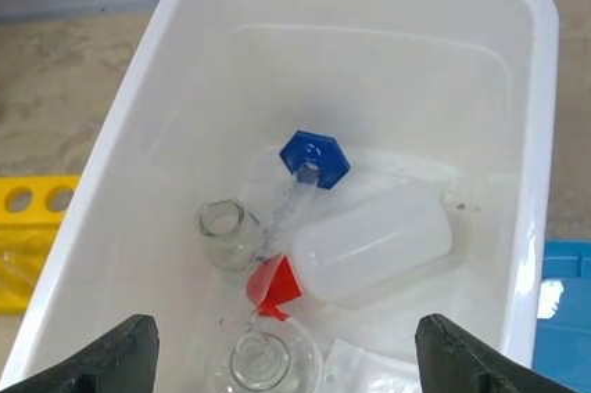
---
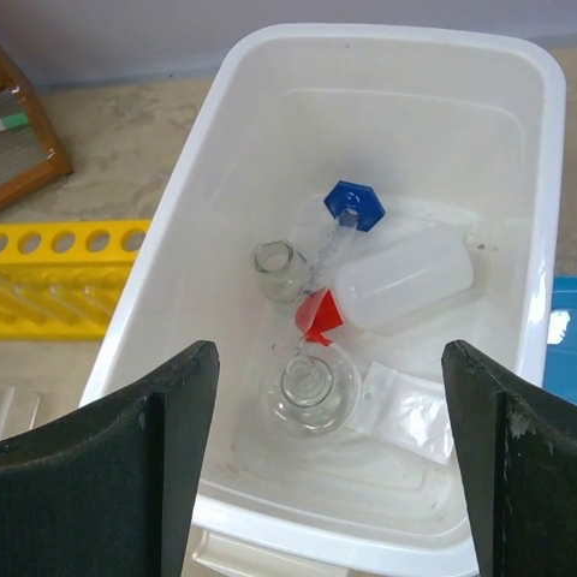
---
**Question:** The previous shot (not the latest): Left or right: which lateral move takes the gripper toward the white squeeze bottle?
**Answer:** right

